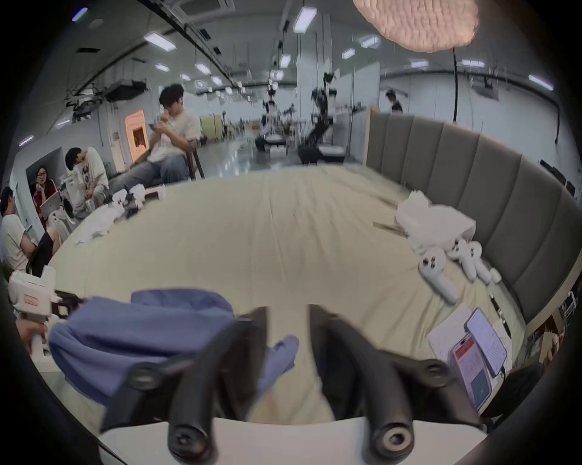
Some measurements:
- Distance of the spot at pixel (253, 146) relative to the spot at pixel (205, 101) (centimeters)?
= 364
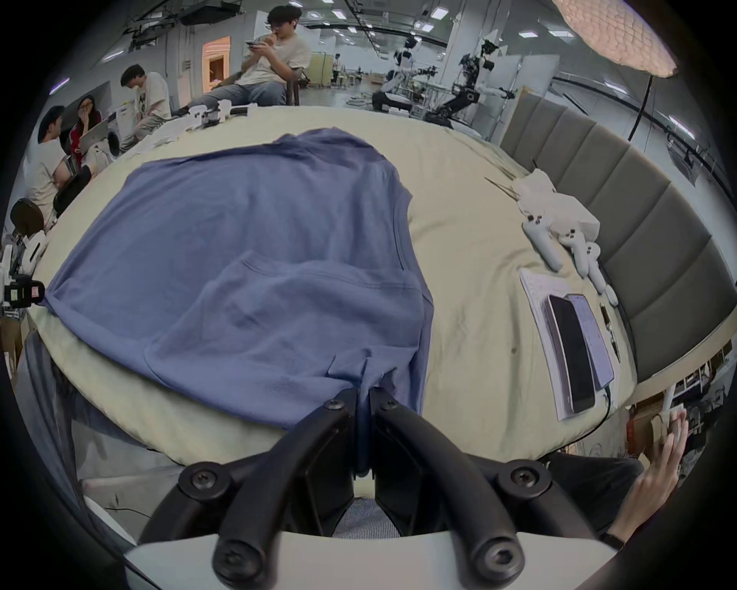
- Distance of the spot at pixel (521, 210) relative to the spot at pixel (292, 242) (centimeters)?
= 48
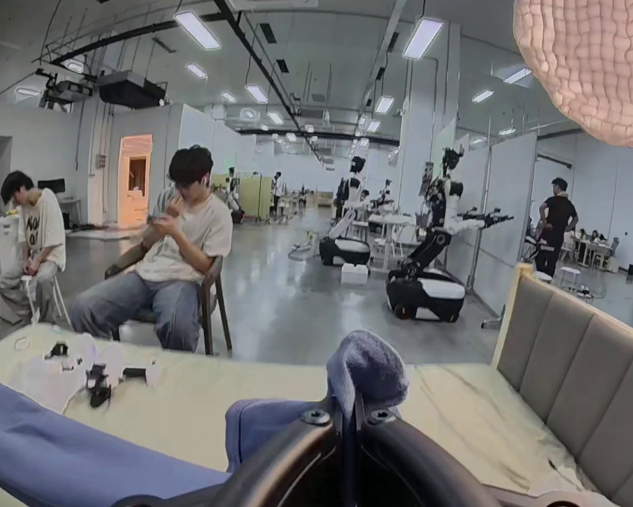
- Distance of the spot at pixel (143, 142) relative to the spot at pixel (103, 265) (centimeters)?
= 396
